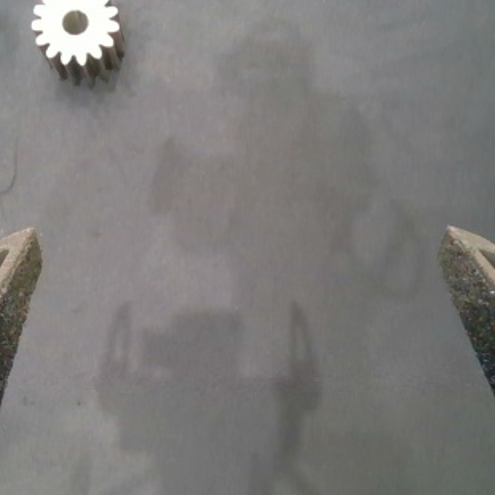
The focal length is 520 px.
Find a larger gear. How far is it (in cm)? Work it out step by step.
Location: (77, 26)
Opposite edges: (45, 54), (116, 9)
Size in the image = sqrt((116 - 45)^2 + (54 - 9)^2) = 84 px
Physical size ≈ 4.8 cm
Depth = focal length * physical size / size in the image = 520 * 4.8 / 84 = 29.7 cm
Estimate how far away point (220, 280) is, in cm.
31.9
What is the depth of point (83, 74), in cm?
31.3
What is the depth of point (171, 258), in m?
0.320
